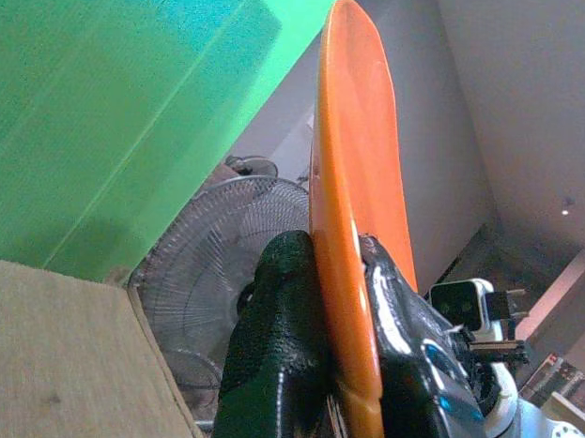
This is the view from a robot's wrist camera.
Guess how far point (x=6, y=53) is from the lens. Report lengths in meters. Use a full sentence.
Relative to the camera, point (x=6, y=53) sits at a depth of 0.274 meters.
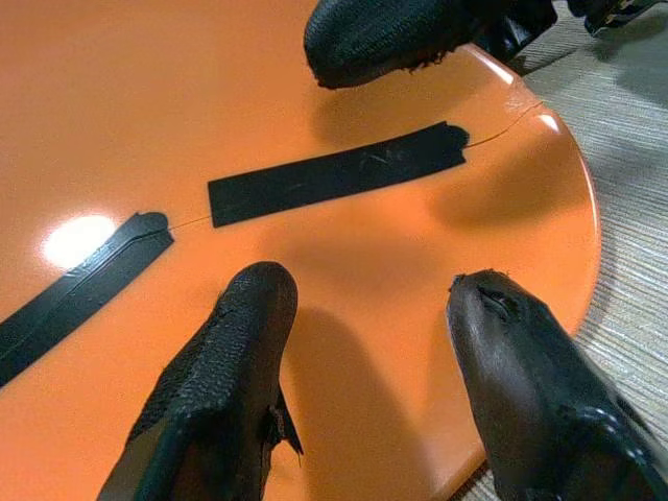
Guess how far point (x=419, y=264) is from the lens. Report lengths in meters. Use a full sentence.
Relative to the camera, point (x=419, y=264) sits at a depth of 0.122 meters.
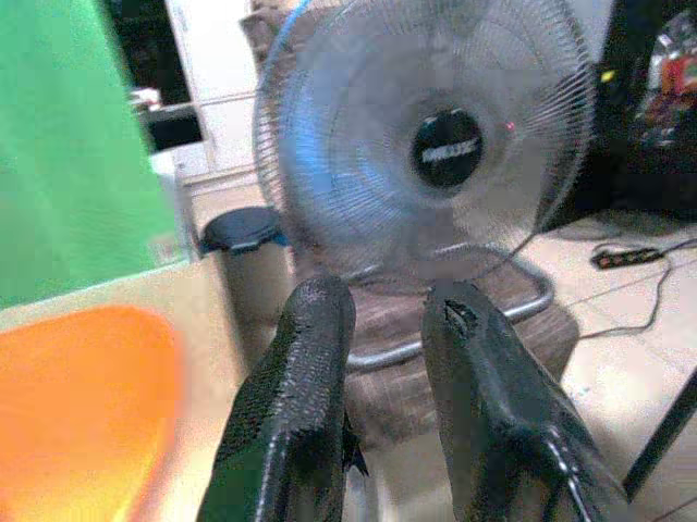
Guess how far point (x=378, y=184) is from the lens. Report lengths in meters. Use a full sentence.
Relative to the camera, point (x=378, y=184) sits at a depth of 0.542 meters.
